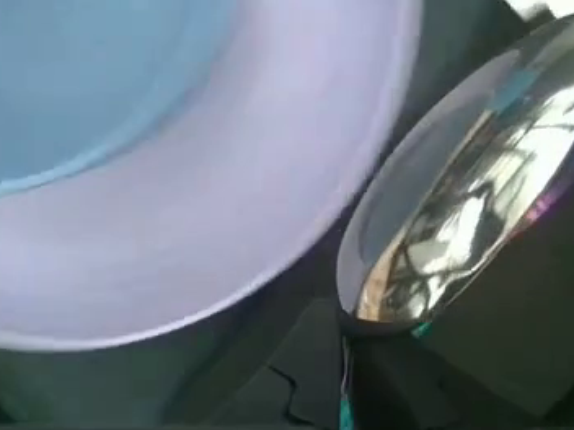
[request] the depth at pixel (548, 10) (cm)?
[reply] 20.1
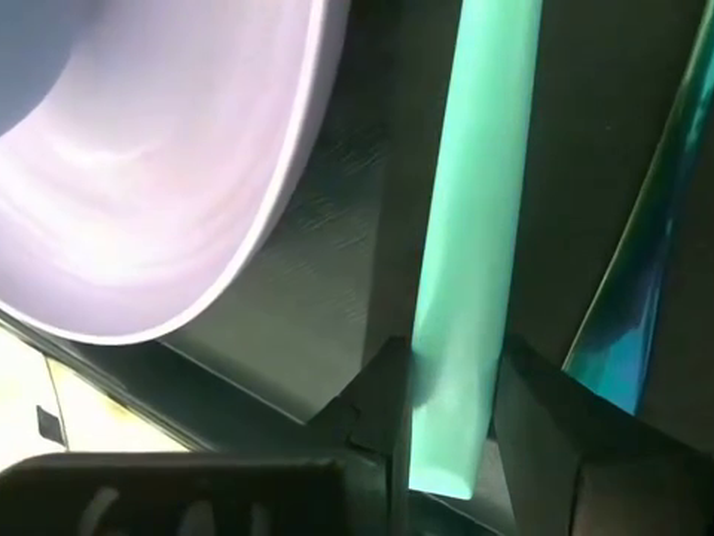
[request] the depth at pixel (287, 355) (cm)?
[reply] 17.4
